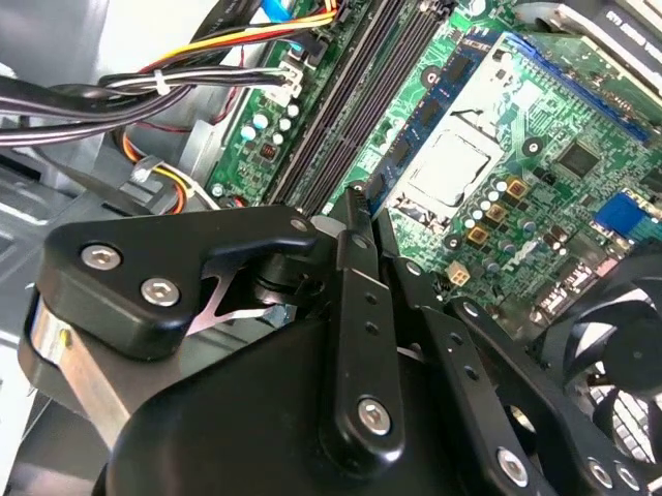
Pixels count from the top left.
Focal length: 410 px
pixel <475, 274> distance to camera:
11.1 in
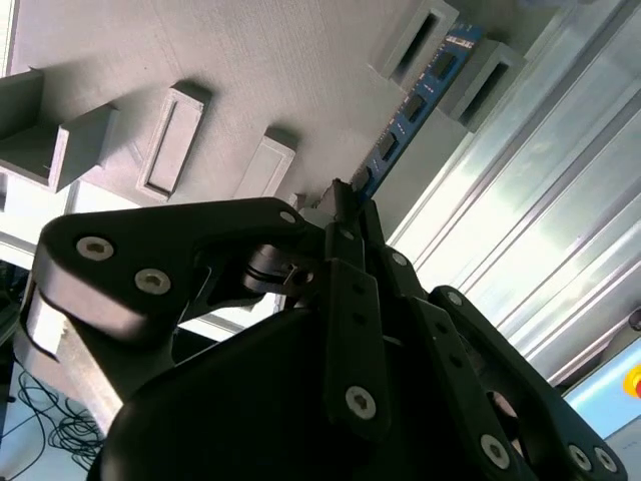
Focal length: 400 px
pixel <250, 225> distance to camera:
4.1 in
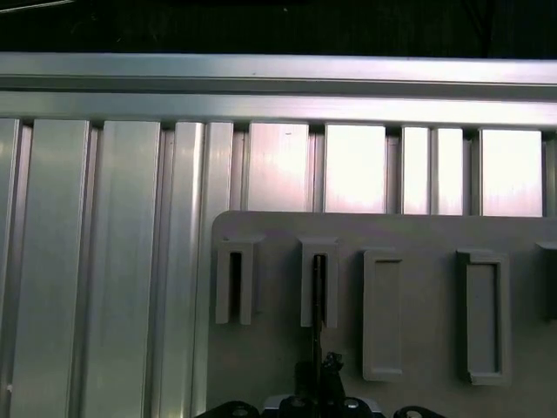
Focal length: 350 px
pixel <507, 33> distance to camera:
37.3 in
